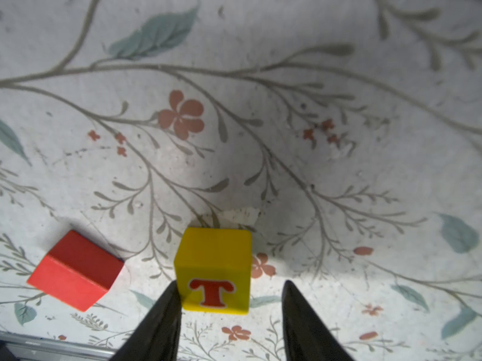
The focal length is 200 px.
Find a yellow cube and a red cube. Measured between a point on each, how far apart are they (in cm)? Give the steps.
Yellow cube: at (213, 260), depth ≈ 7.8 cm
Red cube: at (75, 273), depth ≈ 9.0 cm
Offset across the image ≈ 6.3 cm
Depth offset = 9.0 − 7.8 = 1.2 cm
Distance = √(offset across the image² + depth offset²) = √(6.3² + 1.2²) = 6.4 cm
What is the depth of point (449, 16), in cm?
5.1
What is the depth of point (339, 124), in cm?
6.6
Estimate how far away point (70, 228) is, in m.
0.098
